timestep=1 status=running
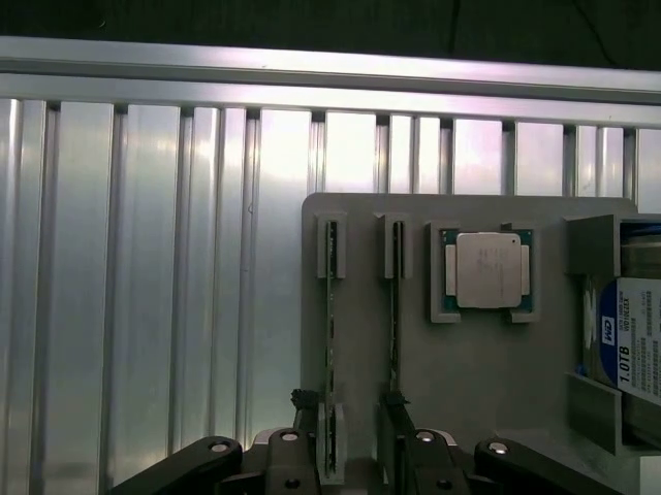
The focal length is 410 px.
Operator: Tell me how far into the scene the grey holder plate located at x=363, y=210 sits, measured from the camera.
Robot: The picture puts the grey holder plate located at x=363, y=210 at a depth of 0.242 metres.
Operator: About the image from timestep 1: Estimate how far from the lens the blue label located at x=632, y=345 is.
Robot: The blue label located at x=632, y=345 lies at roughly 0.202 metres from the camera.
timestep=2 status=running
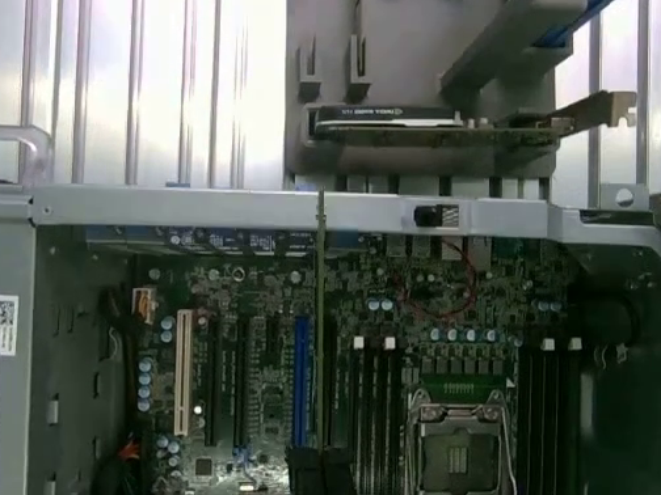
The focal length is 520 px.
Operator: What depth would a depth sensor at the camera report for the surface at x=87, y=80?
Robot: The z-distance from the camera to the surface at x=87, y=80 is 0.380 metres.
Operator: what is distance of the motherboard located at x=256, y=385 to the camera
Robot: The motherboard located at x=256, y=385 lies at roughly 0.360 metres from the camera.
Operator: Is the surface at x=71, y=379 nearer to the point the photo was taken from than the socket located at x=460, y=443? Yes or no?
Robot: yes
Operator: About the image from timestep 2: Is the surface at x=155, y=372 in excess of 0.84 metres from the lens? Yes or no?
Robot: no
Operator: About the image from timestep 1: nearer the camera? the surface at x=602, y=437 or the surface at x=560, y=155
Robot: Comparing how far the surface at x=602, y=437 and the surface at x=560, y=155 are from the camera, the nearer is the surface at x=602, y=437.
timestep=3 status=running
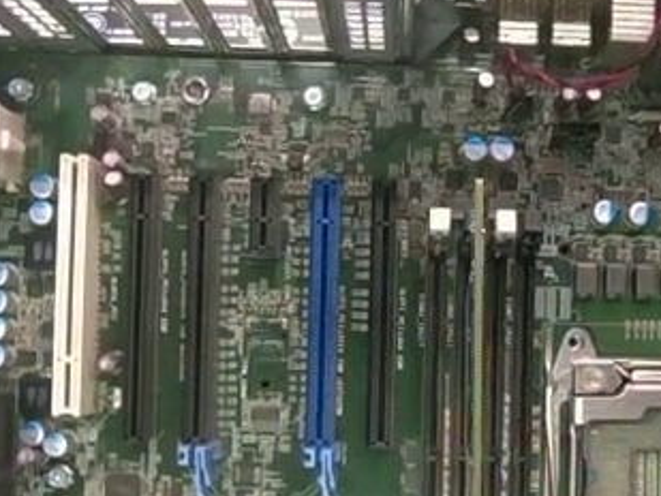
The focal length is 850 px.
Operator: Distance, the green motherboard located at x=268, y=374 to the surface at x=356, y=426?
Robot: Straight-line distance, the green motherboard located at x=268, y=374 to the surface at x=356, y=426: 0.035 metres.
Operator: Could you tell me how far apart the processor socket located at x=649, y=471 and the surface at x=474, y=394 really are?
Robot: In the real scene, the processor socket located at x=649, y=471 and the surface at x=474, y=394 are separated by 0.069 metres, point to point.
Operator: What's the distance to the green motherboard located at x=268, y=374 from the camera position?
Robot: The estimated depth of the green motherboard located at x=268, y=374 from the camera is 0.295 metres.
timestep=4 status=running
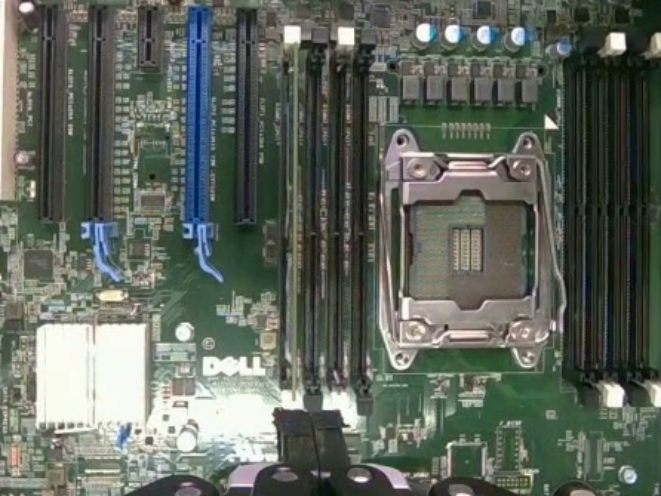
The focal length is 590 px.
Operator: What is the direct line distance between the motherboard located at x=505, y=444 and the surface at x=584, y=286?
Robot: The distance of the motherboard located at x=505, y=444 from the surface at x=584, y=286 is about 0.078 metres.
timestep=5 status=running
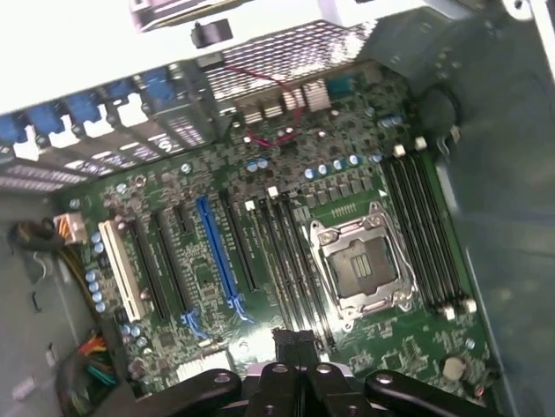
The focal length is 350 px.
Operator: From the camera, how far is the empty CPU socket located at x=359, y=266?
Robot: Judging by eye, the empty CPU socket located at x=359, y=266 is 0.309 metres from the camera.
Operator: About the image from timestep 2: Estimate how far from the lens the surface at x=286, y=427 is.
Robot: The estimated depth of the surface at x=286, y=427 from the camera is 0.360 metres.
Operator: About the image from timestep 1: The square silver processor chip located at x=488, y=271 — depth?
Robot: The estimated depth of the square silver processor chip located at x=488, y=271 from the camera is 0.229 metres.
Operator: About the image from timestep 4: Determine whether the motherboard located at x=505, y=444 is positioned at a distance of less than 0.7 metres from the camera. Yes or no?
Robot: yes
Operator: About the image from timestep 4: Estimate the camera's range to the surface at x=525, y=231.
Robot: The camera is separated from the surface at x=525, y=231 by 0.264 metres.
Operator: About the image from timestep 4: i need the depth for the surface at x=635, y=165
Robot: From where the picture was taken, the surface at x=635, y=165 is about 0.268 metres away.
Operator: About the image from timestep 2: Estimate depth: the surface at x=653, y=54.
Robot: The surface at x=653, y=54 appears at a camera distance of 0.437 metres.
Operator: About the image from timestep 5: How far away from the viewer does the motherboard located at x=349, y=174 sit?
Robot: The range from the camera to the motherboard located at x=349, y=174 is 0.312 metres.
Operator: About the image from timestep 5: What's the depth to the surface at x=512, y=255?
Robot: The surface at x=512, y=255 has a depth from the camera of 0.253 metres.
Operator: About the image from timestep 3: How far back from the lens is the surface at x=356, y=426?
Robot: In camera coordinates, the surface at x=356, y=426 has a depth of 0.291 metres.
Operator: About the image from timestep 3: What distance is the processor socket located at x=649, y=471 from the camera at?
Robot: From where the picture was taken, the processor socket located at x=649, y=471 is about 0.279 metres away.
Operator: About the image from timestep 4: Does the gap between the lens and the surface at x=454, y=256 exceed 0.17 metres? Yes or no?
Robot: yes
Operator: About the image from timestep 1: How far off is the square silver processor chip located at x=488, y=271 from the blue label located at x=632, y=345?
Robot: Going straight from the blue label located at x=632, y=345 to the square silver processor chip located at x=488, y=271 covers 0.077 metres.
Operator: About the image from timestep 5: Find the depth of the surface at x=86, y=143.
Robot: The surface at x=86, y=143 lies at roughly 0.212 metres from the camera.
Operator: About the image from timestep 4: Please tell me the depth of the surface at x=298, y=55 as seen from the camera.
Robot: The surface at x=298, y=55 lies at roughly 0.247 metres from the camera.
